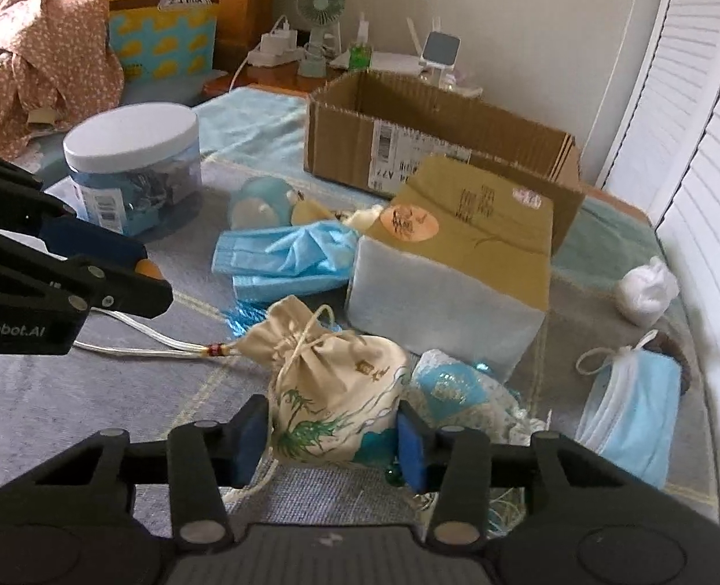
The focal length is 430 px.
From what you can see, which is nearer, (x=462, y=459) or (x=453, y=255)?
(x=462, y=459)

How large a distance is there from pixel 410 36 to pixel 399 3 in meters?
0.09

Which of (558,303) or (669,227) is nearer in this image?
(558,303)

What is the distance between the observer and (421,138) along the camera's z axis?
304 millimetres

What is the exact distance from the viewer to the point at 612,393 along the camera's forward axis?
185 mm

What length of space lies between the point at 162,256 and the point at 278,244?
8.7 cm

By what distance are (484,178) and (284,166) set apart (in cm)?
18.3

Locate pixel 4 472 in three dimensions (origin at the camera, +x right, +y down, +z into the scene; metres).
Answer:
(-0.164, 0.083, 0.136)

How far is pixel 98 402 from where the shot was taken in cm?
17.7

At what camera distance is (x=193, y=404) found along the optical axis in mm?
188

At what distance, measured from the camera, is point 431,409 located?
0.19m

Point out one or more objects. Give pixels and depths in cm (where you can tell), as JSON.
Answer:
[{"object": "white-lidded jar", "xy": [135, 171], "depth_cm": 23.5}, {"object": "gold-topped box", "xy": [456, 270], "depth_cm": 19.5}, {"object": "open cardboard box", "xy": [439, 142], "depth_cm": 30.1}, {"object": "white cord", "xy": [160, 353]}, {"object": "beige drawstring pouch", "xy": [334, 391], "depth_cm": 13.2}]

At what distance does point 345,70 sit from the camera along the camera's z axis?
873 millimetres

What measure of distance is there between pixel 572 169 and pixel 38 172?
0.69 metres

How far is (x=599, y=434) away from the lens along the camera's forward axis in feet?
0.58

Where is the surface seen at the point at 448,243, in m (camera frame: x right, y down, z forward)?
(0.043, -0.024, 0.207)

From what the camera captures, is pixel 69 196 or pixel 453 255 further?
pixel 69 196

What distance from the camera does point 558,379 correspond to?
0.23 meters
